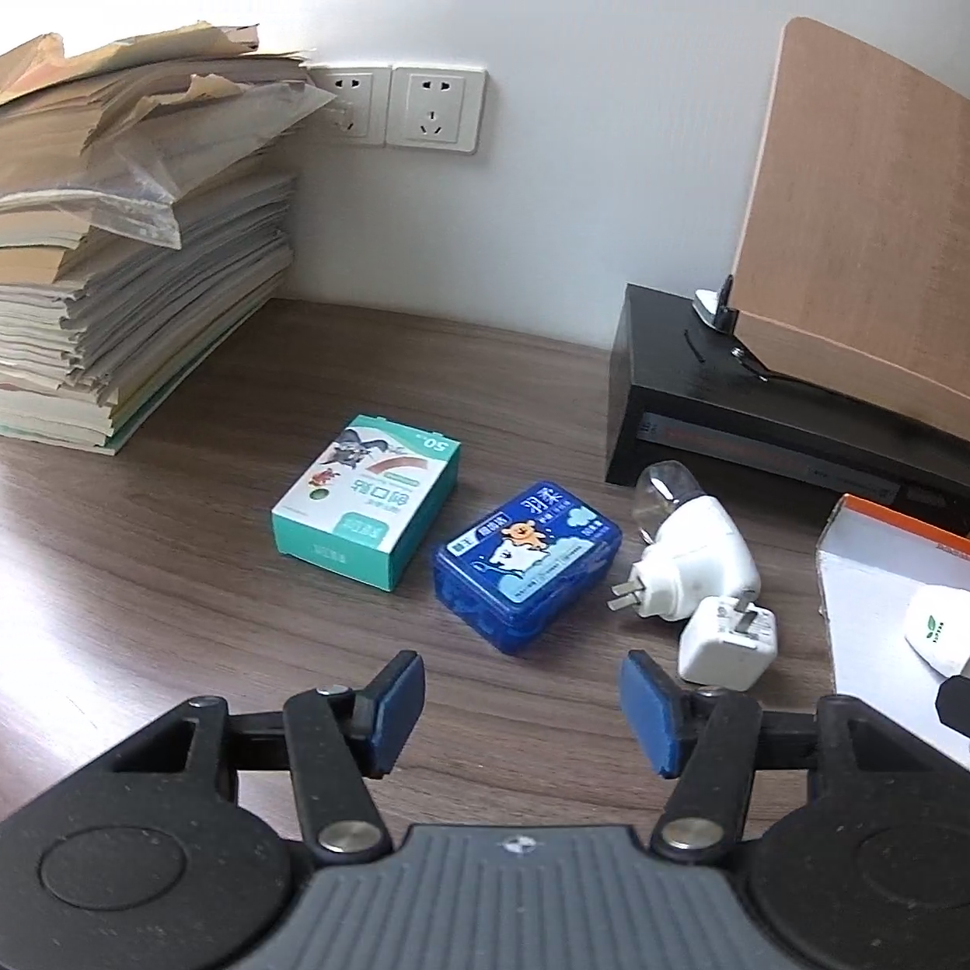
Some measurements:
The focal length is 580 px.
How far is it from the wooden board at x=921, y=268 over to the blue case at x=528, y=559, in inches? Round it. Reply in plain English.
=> The distance from the wooden board at x=921, y=268 to the blue case at x=528, y=559 is 14 inches.
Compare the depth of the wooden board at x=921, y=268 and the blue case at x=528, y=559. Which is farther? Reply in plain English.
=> Between the wooden board at x=921, y=268 and the blue case at x=528, y=559, the greater distance from the camera belongs to the wooden board.
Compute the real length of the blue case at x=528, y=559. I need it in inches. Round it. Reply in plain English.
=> Judging from the image, the blue case at x=528, y=559 is about 4 inches long.
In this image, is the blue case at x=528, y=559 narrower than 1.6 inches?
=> nope
